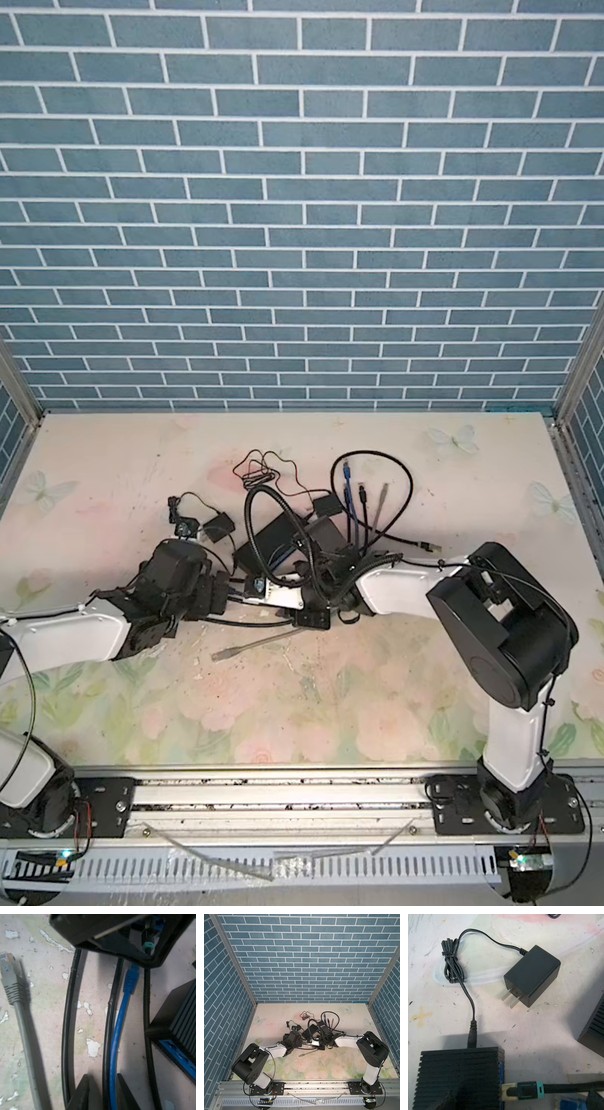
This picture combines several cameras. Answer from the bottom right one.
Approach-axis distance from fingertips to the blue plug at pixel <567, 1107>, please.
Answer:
8 millimetres
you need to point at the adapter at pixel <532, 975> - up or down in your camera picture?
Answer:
Up
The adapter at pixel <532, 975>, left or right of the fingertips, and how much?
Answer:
14 millimetres right
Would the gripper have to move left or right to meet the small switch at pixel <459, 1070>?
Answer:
Left
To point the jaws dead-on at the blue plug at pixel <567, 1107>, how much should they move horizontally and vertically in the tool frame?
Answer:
41 millimetres right, 24 millimetres down
